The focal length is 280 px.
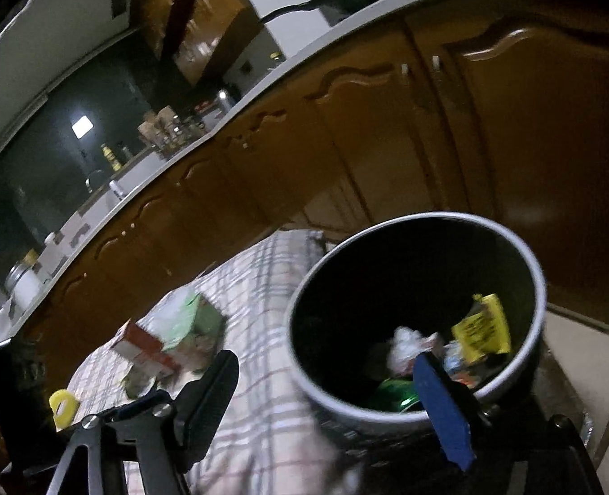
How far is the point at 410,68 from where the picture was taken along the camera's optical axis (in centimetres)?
44.1

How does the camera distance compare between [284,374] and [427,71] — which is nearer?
[284,374]

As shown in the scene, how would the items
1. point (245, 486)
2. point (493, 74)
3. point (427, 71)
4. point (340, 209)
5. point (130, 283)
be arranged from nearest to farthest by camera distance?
point (245, 486)
point (493, 74)
point (427, 71)
point (340, 209)
point (130, 283)

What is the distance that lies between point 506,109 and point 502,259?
0.36 m

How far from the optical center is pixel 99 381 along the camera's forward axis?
0.43 metres

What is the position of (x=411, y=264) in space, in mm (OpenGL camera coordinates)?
(110, -16, -276)

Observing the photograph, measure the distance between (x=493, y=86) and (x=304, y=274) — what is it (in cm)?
45.8

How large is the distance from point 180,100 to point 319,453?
232.7 cm

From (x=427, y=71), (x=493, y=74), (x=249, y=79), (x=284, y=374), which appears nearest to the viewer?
(x=284, y=374)

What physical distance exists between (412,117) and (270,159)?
0.74m

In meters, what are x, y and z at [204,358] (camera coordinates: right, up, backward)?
(-0.117, -0.124, -0.289)

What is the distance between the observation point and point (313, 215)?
4.017 feet

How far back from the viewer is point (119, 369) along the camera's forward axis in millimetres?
411

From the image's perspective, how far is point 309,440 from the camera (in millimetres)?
153

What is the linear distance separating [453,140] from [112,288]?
5.454ft

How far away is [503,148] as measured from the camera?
41.0cm

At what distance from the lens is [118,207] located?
4.167 feet

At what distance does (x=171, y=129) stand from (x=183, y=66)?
603 mm

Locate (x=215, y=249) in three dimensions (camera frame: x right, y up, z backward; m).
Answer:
(-0.518, -0.006, -1.585)

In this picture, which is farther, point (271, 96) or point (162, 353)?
point (271, 96)

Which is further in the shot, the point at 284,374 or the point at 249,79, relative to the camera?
the point at 249,79

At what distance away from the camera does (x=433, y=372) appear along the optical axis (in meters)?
0.09

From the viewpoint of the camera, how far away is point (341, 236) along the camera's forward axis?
115.8 cm
